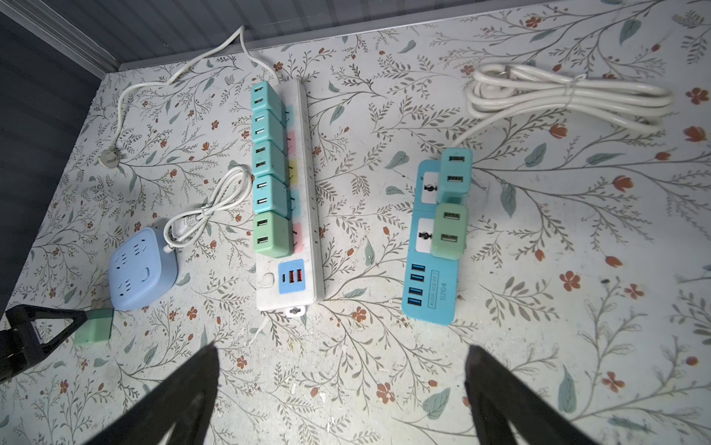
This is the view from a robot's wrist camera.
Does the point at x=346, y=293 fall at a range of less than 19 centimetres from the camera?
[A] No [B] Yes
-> A
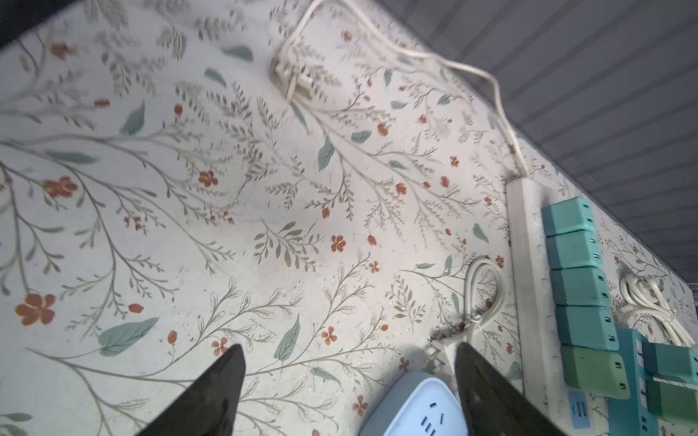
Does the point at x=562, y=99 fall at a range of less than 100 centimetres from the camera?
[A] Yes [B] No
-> A
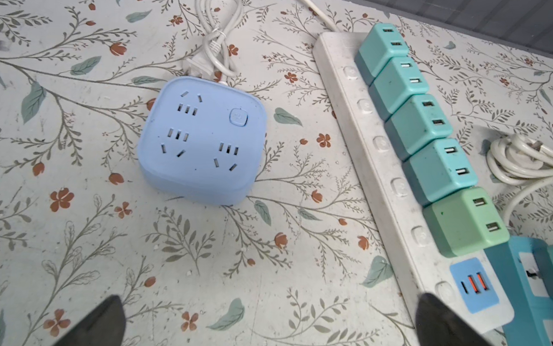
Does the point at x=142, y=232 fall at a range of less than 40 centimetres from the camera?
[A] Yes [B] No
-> A
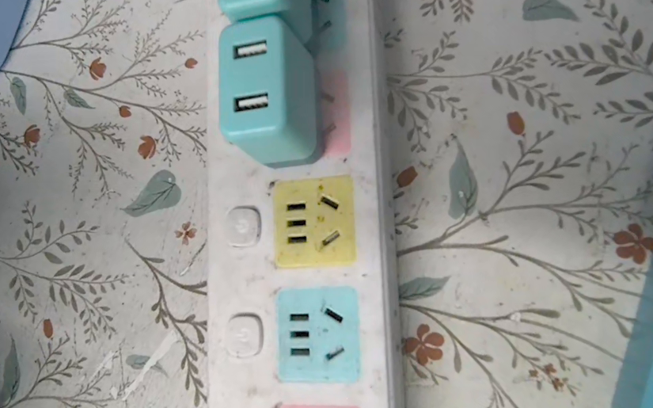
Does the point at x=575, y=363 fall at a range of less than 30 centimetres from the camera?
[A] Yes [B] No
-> A
